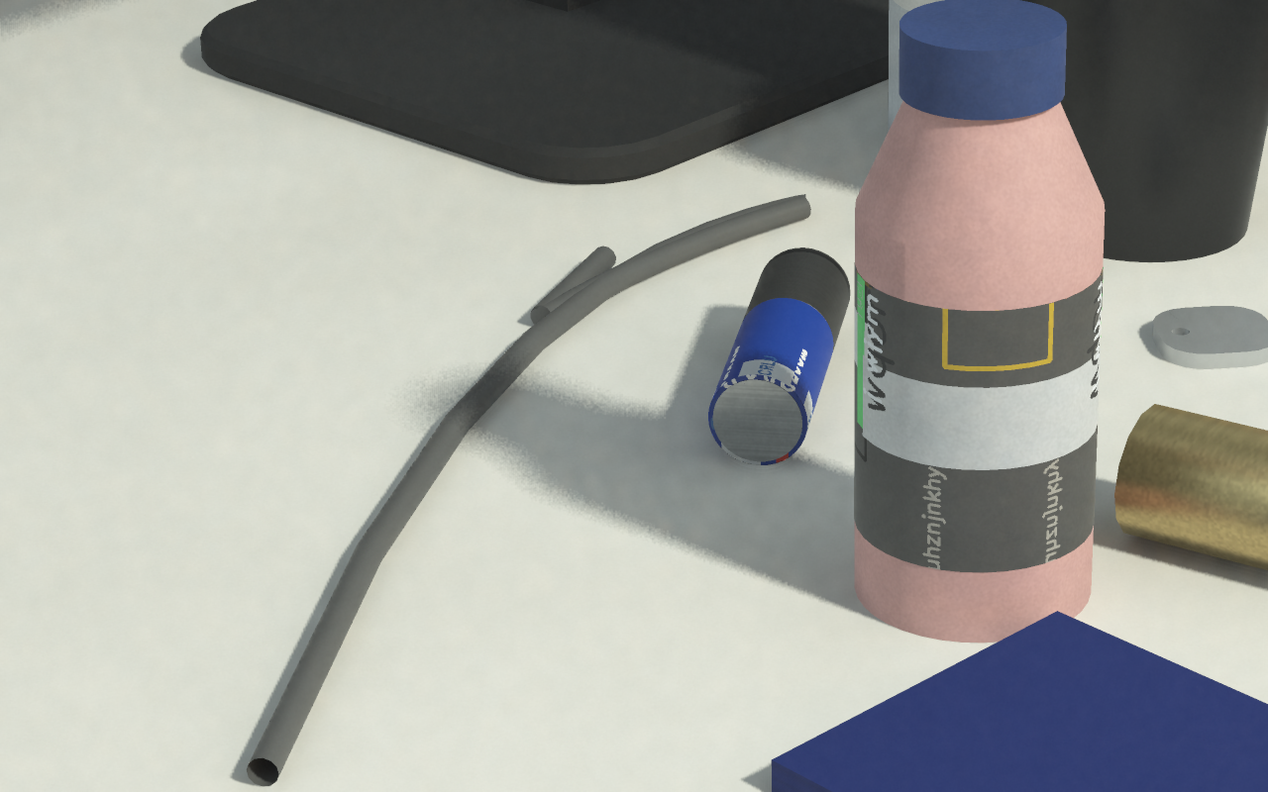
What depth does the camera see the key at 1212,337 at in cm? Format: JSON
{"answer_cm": 74}

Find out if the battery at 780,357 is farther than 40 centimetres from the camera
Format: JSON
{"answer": true}

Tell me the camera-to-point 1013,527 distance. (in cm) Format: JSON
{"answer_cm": 61}

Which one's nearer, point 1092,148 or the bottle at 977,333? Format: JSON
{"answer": "bottle at 977,333"}

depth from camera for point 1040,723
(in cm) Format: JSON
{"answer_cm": 58}

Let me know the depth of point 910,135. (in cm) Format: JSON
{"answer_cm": 60}

